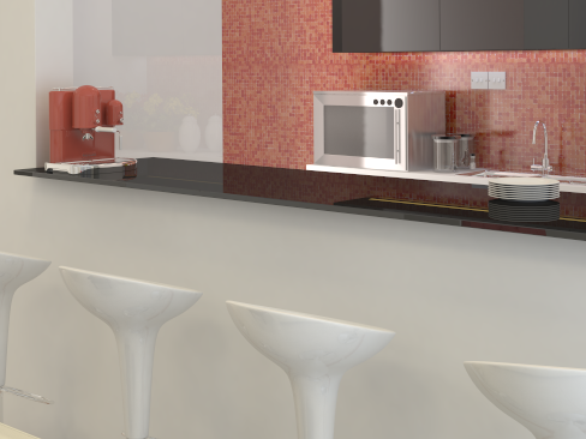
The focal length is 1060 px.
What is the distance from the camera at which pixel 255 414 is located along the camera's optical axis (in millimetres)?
3591

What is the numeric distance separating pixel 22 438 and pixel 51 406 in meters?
2.34

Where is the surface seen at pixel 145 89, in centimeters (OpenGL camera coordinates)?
(-68, 60, -489)

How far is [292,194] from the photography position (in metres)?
3.38

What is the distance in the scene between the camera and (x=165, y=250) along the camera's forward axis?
12.5ft

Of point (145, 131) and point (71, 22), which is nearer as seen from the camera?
point (71, 22)

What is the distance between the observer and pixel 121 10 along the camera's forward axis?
473cm

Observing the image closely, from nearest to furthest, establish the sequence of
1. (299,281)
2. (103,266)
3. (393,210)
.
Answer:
(393,210), (299,281), (103,266)

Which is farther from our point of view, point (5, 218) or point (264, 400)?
point (5, 218)

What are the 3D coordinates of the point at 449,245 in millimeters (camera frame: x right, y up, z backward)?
(435, -68, -3015)

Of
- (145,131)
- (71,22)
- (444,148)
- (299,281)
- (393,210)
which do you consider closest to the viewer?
(393,210)

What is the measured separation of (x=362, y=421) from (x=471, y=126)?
11.6 feet

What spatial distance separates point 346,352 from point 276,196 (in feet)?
2.46

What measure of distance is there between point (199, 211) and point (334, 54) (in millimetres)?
3691

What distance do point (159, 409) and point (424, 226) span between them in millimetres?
1369

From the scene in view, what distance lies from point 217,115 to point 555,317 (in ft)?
9.03

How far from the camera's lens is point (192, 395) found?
3.78 m

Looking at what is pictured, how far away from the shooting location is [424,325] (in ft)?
10.2

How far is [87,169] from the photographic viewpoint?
400 cm

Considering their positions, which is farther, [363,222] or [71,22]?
[71,22]

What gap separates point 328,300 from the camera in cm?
333

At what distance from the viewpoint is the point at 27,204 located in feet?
14.2

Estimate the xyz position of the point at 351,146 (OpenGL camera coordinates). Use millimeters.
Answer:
(357, 445, -6545)
